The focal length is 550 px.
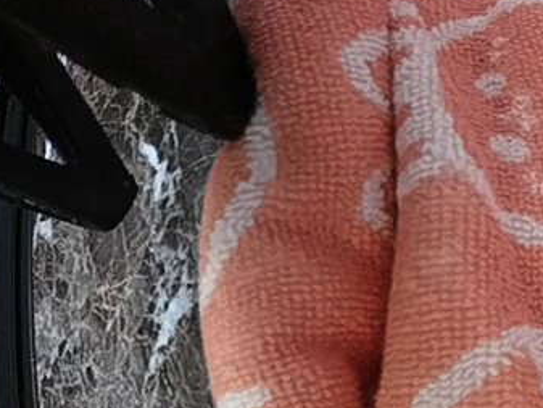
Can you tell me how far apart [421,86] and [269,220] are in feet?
0.108

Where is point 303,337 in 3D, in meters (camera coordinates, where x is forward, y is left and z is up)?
(0.079, -0.005, -0.020)

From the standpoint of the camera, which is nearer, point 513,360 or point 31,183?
point 513,360

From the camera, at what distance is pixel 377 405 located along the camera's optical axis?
0.246 ft

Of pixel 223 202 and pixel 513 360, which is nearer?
pixel 513 360

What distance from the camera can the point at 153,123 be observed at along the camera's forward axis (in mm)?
178

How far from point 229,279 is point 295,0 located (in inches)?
1.86

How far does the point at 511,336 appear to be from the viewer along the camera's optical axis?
0.068 m

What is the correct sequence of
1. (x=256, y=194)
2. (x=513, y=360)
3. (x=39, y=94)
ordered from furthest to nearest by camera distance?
(x=39, y=94) → (x=256, y=194) → (x=513, y=360)

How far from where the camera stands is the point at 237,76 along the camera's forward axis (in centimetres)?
9.1

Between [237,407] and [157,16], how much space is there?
0.060 m

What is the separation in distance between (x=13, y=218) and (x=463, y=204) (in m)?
0.216

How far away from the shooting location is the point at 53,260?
19.9 centimetres

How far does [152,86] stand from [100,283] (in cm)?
11.3

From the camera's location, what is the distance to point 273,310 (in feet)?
0.266

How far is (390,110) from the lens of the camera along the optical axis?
8.8 centimetres

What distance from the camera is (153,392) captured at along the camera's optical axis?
0.473 ft

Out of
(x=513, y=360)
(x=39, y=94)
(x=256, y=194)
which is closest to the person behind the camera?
(x=513, y=360)

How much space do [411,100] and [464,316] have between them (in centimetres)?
3.6

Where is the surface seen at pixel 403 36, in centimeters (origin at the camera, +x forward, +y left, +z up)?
(9.1, -2.3, 2.9)

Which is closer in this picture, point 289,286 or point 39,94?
point 289,286

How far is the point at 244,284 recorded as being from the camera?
0.277 ft

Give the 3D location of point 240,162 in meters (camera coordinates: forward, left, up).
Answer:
(0.091, 0.005, 0.007)
